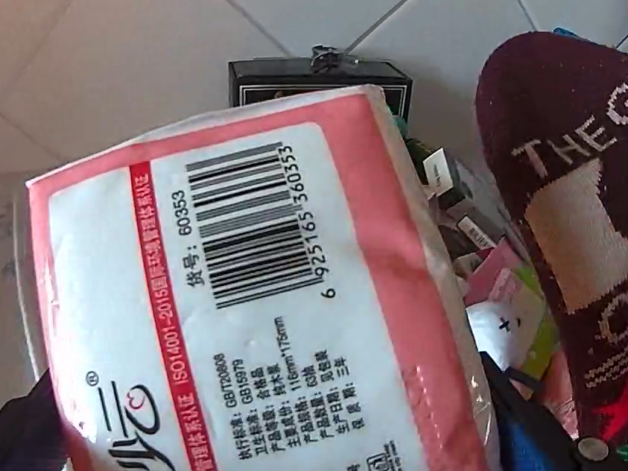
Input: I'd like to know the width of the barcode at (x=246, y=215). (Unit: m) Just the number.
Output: 0.021
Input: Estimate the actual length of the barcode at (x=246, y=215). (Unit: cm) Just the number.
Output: 3.1
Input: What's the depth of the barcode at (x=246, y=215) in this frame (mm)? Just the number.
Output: 92
